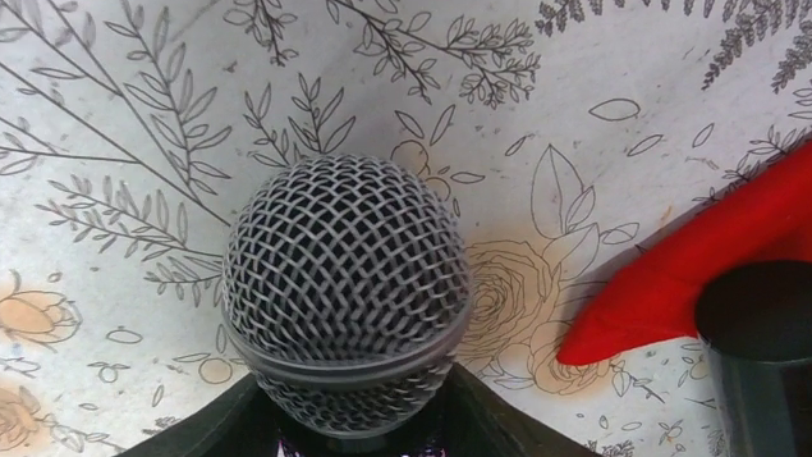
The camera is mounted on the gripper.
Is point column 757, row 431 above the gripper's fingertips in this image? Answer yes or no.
no
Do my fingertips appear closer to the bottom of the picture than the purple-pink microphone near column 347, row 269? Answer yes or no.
yes
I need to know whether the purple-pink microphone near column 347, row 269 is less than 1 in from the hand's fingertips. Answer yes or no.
no
